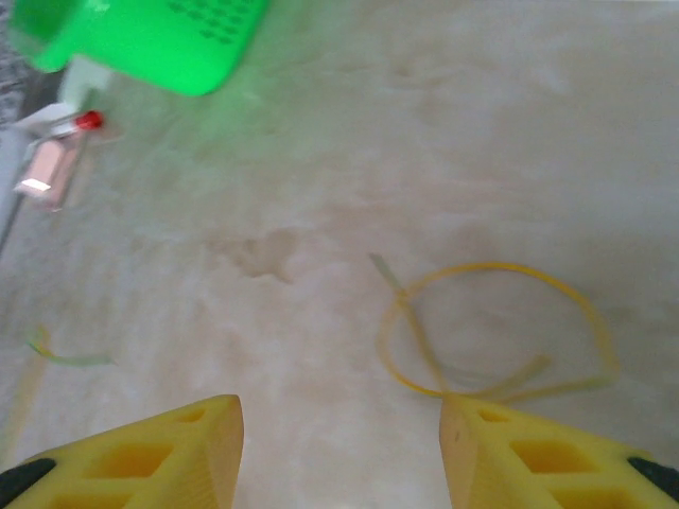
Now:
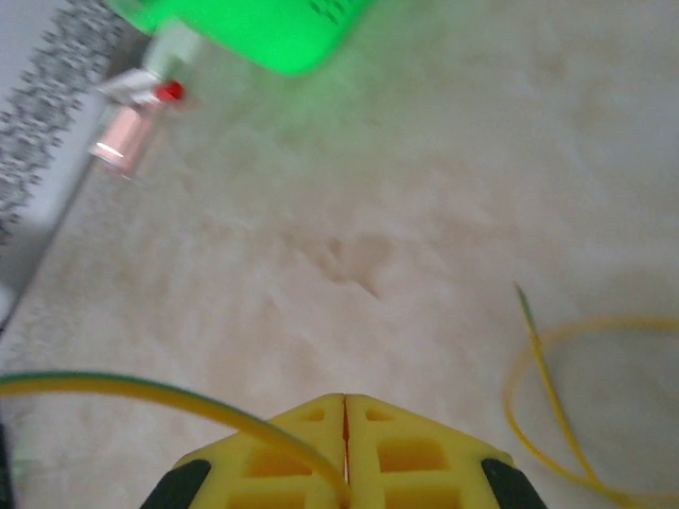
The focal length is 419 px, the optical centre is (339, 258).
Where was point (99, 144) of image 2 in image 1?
[24, 182]
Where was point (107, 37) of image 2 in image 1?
[19, 72]
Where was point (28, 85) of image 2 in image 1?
out of view
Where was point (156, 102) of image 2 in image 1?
[78, 133]
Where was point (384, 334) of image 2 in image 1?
[295, 313]
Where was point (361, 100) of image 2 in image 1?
[260, 112]
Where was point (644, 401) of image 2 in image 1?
[479, 326]
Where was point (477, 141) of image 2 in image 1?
[353, 138]
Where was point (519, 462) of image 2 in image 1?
[401, 394]
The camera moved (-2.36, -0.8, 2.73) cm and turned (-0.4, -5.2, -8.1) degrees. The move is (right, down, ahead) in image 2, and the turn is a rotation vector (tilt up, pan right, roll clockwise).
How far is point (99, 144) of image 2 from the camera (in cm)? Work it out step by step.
Same point in image 1: (24, 182)
Lens distortion: small
Corrected for the turn = (24, 182) rotated by (0.4, 5.2, 8.1) degrees = (92, 145)
Shift in x = 92 - 99 = -7 px, too small to triangulate
Estimated depth: about 46.0 cm
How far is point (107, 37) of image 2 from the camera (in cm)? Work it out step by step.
Same point in image 1: (19, 72)
Lens distortion: small
Corrected for the turn = (19, 72) rotated by (0.4, 5.2, 8.1) degrees = (102, 41)
Shift in x = 102 - 107 = -5 px, too small to triangulate
Estimated depth: about 58.1 cm
